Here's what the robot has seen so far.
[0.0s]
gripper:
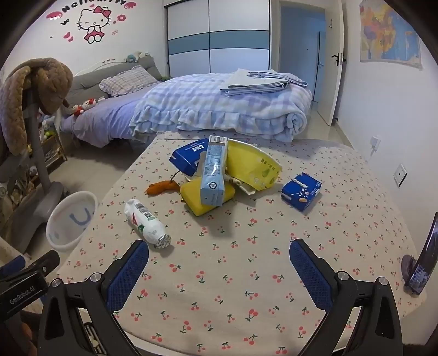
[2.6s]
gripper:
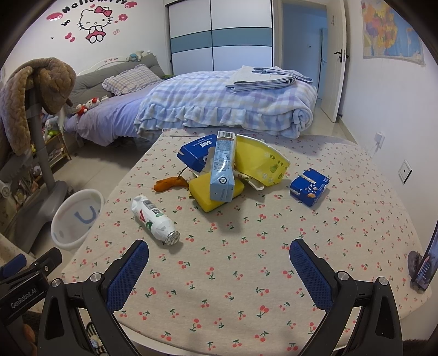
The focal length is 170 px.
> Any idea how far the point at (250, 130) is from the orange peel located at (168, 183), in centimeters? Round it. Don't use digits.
Thirty centimetres.
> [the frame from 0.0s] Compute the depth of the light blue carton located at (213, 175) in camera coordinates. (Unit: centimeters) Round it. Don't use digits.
Twenty-four centimetres.
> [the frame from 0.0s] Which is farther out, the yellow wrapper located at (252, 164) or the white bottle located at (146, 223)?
The yellow wrapper.
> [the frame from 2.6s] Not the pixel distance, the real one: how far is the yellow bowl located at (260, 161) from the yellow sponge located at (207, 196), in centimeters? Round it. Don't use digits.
Twelve centimetres.
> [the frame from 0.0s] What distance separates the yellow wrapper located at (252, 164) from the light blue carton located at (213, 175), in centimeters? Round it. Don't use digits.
Ten centimetres.
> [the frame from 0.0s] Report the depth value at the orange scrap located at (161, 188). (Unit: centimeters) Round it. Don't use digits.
Thirty-four centimetres.
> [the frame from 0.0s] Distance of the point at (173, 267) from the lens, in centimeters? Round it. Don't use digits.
Twenty-three centimetres.
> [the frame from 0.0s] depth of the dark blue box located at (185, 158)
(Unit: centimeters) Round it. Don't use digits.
Thirty-one centimetres.
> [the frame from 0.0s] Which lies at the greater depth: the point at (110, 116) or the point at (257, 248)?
The point at (110, 116).
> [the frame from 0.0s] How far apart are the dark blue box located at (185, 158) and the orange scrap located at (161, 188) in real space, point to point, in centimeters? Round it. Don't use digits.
Eight centimetres.
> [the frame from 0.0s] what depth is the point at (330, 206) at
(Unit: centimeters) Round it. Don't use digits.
Thirty-one centimetres.
